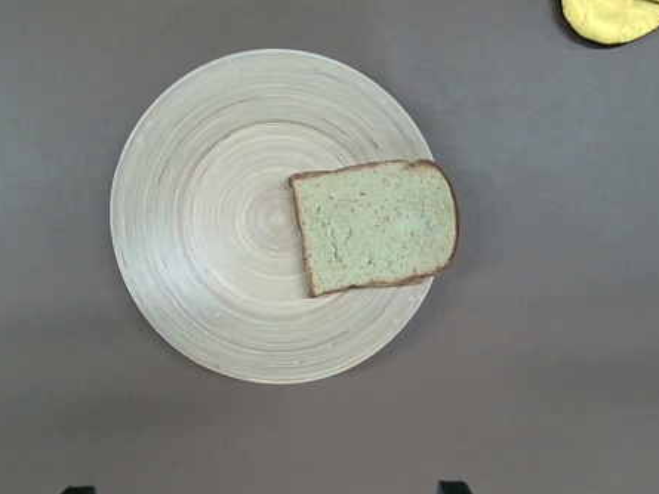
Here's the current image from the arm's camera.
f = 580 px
round tan wooden plate (x, y) ... 215,228
camera depth of the spot at pixel 295,169 ... 55 cm
